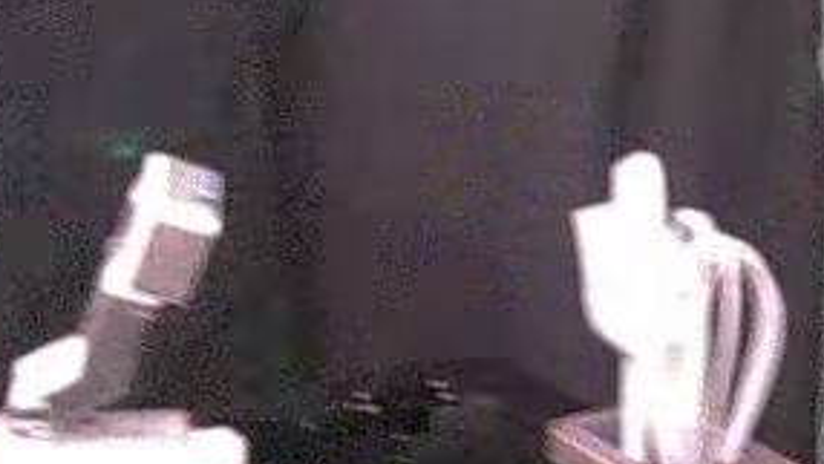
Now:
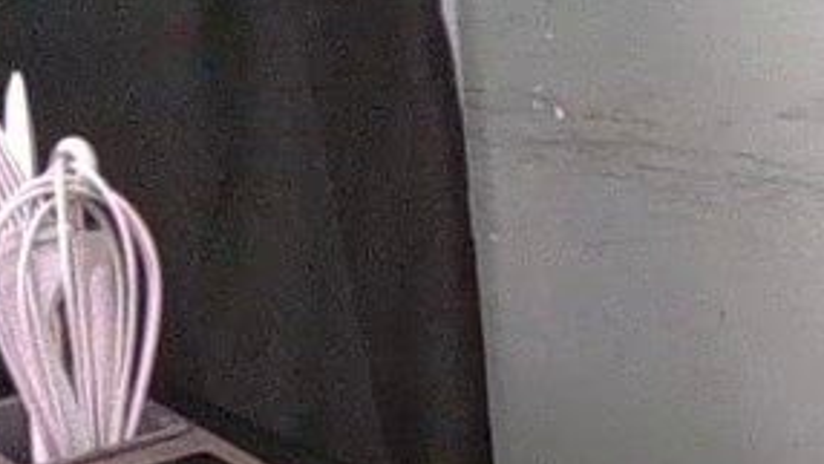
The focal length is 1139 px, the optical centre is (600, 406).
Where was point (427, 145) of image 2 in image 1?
[798, 187]
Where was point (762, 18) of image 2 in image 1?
out of view
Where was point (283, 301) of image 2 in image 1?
hidden
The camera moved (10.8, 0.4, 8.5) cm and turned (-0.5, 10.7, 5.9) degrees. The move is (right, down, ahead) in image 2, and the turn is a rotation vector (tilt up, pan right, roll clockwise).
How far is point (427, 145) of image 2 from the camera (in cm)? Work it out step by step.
In image 1: (798, 187)
Lens distortion: small
With the camera's turn undone = (798, 187) rotated by (0.5, -10.7, -5.9) degrees = (560, 171)
Parallax in x = 560 - 427 = 133 px
Pixels from centre = 560 - 600 = -40 px
Depth = (focal length * move right - pixels from centre * move ahead) / parallax = (1139 * 10.8 - (-40) * 8.5) / 133 = (12301.2 - (-340)) / 133 = 12641.2 / 133 = 95.0 cm
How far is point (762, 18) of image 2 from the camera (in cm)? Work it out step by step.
In image 1: out of view, so can't triangulate
Depth: about 75.3 cm
